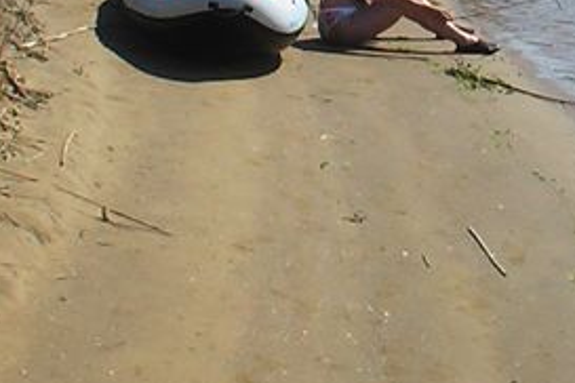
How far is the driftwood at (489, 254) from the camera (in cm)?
596.9
